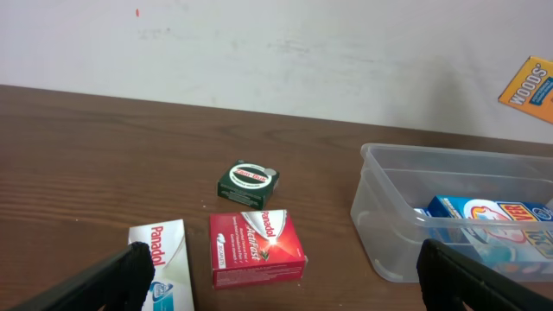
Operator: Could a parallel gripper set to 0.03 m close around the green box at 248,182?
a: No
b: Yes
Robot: a
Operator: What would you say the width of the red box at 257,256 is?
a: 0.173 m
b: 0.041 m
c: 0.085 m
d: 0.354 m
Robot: c
